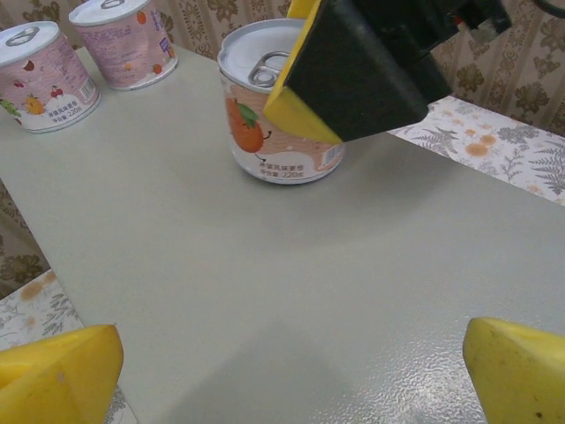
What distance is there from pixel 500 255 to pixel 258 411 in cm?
12.8

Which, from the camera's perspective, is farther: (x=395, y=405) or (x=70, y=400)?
(x=395, y=405)

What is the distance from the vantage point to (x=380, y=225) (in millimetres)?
182

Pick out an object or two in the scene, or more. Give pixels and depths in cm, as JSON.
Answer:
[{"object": "counter", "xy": [265, 265], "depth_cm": 17.8}, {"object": "orange-labelled can", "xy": [248, 134], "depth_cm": 18.6}]

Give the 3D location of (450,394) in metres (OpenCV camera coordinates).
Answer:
(0.062, 0.068, 0.127)

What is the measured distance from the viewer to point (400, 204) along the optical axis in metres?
0.189

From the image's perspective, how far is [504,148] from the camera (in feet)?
2.235

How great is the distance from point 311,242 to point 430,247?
0.059 m

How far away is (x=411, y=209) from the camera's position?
0.609 feet

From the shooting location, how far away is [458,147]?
70.3 centimetres

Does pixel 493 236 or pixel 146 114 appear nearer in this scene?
pixel 493 236

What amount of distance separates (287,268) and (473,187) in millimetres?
112

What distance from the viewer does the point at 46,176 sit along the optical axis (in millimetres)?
258

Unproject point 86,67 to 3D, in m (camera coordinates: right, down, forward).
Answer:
(-0.217, -0.158, 0.372)

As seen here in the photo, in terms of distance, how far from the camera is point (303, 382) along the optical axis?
5.44 inches

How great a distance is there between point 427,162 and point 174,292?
162 mm

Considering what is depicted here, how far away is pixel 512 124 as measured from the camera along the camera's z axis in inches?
28.35

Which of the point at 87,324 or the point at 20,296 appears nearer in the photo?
the point at 87,324
